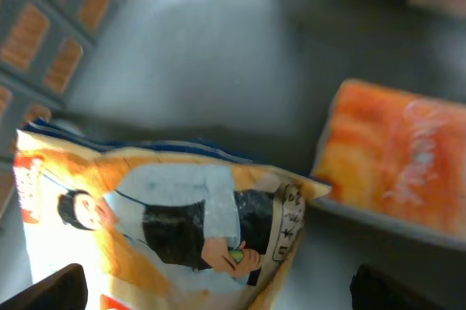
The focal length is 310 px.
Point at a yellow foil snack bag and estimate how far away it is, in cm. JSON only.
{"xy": [174, 216], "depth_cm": 9.8}
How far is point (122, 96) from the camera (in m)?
0.166
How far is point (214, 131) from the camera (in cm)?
15.7
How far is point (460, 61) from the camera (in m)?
0.140
